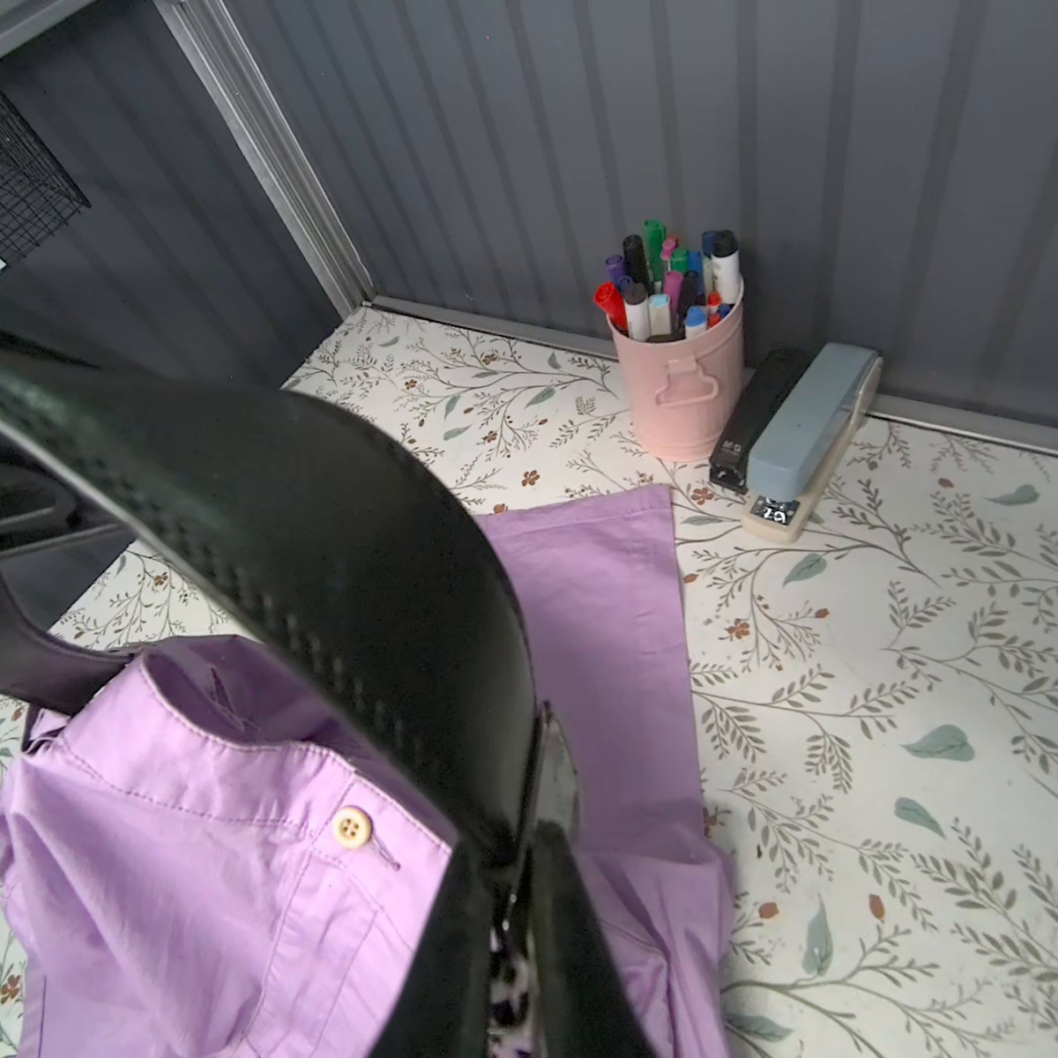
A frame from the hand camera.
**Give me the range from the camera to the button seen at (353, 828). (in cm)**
23.4 cm, roughly.

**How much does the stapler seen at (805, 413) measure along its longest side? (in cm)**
14.0 cm end to end.

